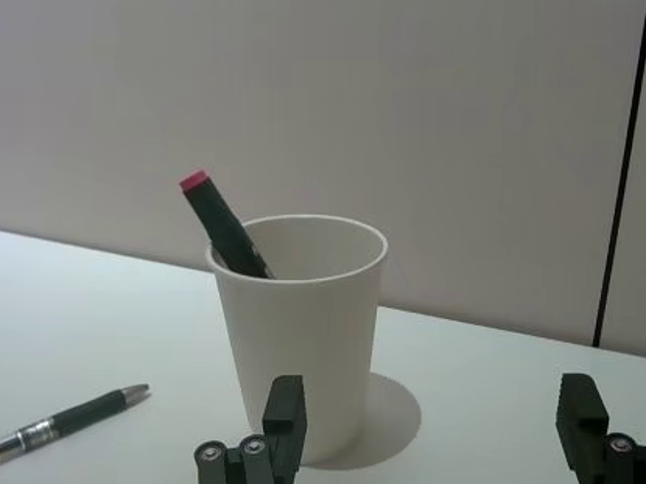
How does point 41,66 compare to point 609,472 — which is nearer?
point 609,472

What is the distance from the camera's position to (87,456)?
33.8 centimetres

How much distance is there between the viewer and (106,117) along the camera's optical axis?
55.9 centimetres

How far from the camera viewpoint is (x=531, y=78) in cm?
38.0

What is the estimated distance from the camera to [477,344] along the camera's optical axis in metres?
0.429

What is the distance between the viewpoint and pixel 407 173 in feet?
1.460

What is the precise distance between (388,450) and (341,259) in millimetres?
109

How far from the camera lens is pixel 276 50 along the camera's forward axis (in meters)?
0.458

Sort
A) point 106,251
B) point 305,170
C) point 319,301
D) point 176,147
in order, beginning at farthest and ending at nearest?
point 106,251
point 176,147
point 305,170
point 319,301

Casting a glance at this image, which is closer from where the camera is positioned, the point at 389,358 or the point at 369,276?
the point at 369,276

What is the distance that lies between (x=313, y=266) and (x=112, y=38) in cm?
30.0

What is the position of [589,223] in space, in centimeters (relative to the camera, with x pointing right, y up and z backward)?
(17.9, 1.3, -39.4)

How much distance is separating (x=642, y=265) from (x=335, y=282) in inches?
9.37

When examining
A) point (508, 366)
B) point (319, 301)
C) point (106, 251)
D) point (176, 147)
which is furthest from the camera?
point (106, 251)

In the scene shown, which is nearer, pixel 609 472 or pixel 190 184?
pixel 609 472

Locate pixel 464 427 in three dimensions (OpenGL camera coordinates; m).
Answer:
(0.082, -0.108, -0.345)

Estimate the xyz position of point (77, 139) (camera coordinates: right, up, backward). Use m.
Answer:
(-0.221, 0.093, -0.585)

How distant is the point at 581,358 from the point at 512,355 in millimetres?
48

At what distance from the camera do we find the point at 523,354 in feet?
1.361

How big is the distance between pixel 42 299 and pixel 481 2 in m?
0.406

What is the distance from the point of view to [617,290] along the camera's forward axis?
1.317 feet

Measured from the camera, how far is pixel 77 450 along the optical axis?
0.344 metres

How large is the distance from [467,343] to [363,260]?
0.145 metres
